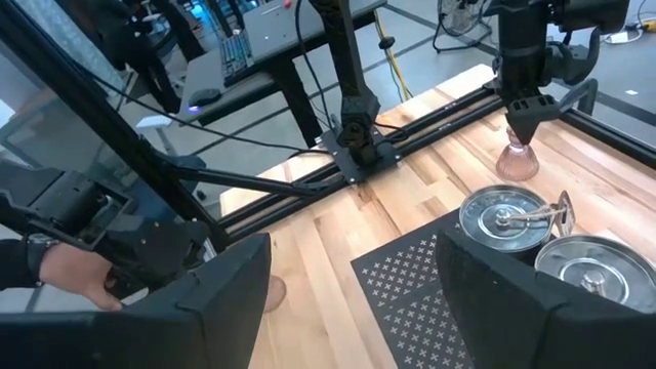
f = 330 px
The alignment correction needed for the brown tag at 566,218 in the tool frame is 20 cm right and 7 cm down.
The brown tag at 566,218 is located 27 cm from the end effector's fingertips.
